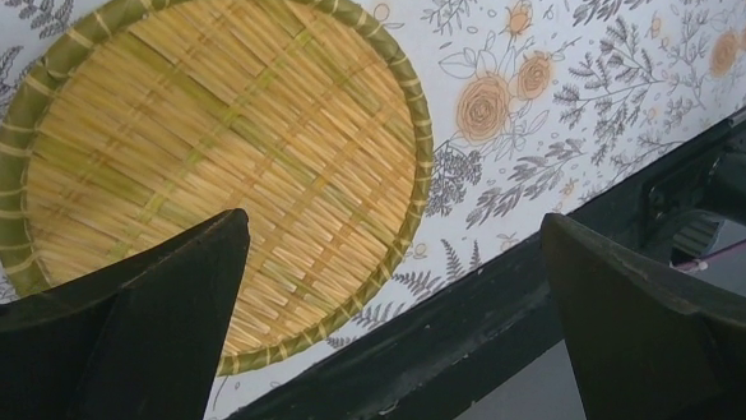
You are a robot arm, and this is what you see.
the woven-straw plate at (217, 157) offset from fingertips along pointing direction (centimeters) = 5.3
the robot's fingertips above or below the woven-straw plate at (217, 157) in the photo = below
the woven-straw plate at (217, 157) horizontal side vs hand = left
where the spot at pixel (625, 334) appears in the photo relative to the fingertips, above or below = below
